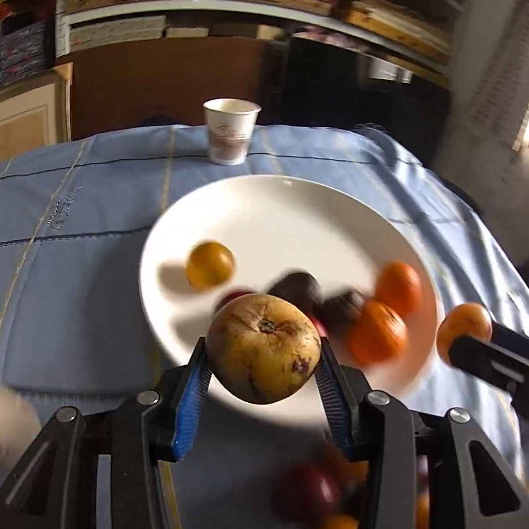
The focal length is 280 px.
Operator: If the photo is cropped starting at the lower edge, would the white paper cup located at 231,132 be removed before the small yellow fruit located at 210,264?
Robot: no
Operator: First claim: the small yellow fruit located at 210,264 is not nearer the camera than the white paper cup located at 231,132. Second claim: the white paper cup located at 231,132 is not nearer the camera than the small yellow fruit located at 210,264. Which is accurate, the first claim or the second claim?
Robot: the second claim
